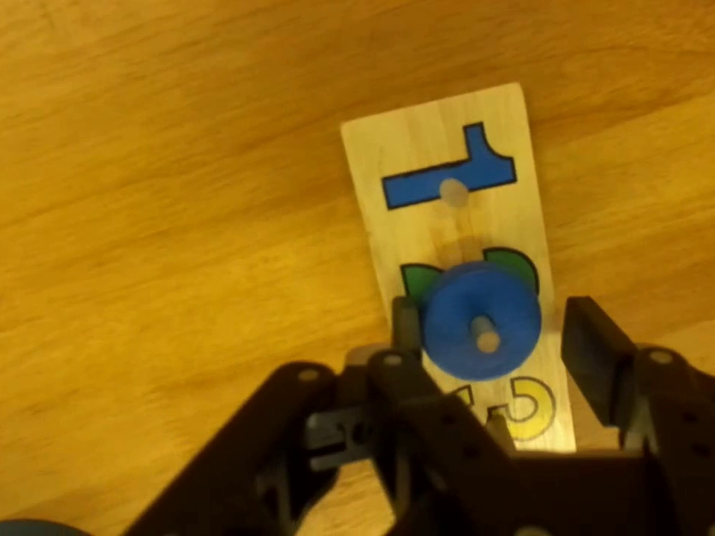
[INFO] can see the narrow light board: true
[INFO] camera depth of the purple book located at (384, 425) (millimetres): not found
